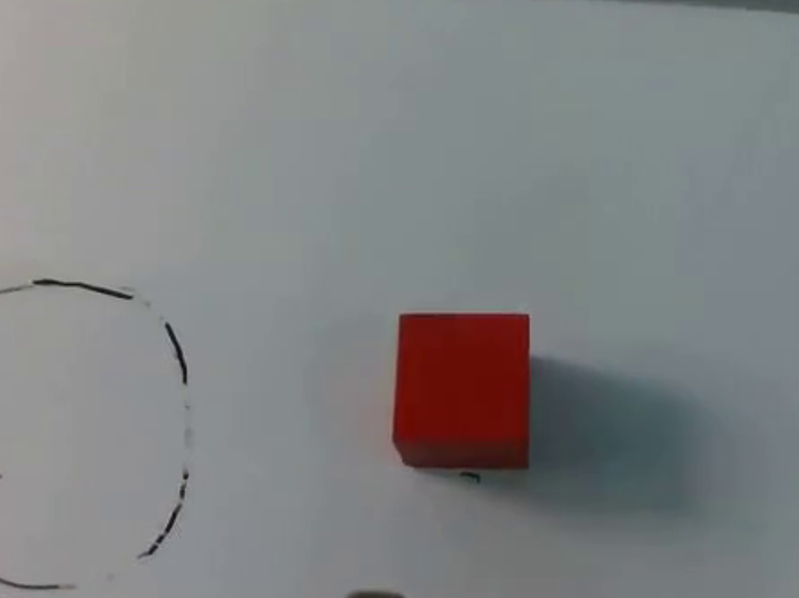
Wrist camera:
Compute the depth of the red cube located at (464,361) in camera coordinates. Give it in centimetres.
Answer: 40 cm from the camera.
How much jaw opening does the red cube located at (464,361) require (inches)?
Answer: About 2 in across.
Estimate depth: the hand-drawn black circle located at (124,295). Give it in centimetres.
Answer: About 47 cm from the camera.
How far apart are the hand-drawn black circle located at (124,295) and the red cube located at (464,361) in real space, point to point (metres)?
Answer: Looks like 0.17 m.
